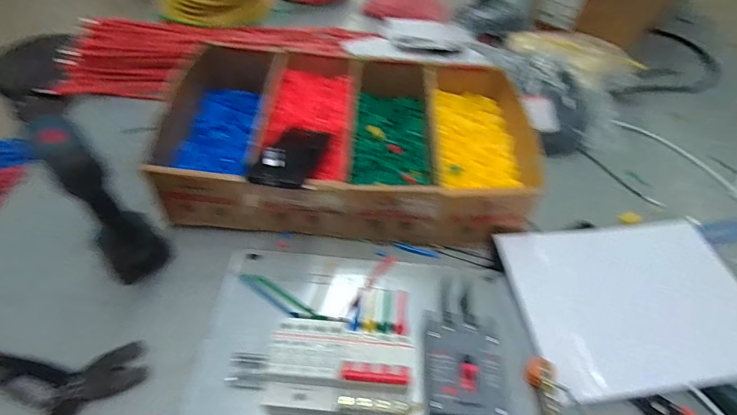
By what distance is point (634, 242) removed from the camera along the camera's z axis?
58.3 cm

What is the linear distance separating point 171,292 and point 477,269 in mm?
406

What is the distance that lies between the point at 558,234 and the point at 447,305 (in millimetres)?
210

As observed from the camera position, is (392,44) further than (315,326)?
Yes

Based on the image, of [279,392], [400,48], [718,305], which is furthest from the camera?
[400,48]

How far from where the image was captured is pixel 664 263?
55.9 cm

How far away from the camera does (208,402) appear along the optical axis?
16.87 inches

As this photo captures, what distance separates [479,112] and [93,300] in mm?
666

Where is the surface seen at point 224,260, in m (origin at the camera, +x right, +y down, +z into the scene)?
(-0.195, 0.072, 0.543)

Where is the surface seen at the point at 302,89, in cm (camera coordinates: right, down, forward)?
(-11.1, -19.5, 66.8)

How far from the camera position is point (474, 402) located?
38.0 centimetres

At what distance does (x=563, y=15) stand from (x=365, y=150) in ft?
2.229

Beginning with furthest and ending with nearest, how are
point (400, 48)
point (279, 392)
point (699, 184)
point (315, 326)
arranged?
point (400, 48) > point (699, 184) > point (315, 326) > point (279, 392)

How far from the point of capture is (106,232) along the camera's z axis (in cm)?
49.3

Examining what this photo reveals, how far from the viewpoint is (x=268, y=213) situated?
1.786ft

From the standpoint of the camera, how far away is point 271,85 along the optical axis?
639mm

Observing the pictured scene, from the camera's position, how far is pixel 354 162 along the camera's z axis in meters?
0.636

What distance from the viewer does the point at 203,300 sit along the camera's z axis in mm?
507

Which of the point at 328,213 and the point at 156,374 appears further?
the point at 328,213

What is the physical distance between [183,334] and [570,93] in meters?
0.765

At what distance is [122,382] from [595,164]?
0.791 m

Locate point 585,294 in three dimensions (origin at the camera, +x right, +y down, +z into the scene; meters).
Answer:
(0.285, 0.114, 0.535)

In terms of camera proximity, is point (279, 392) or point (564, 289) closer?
point (279, 392)
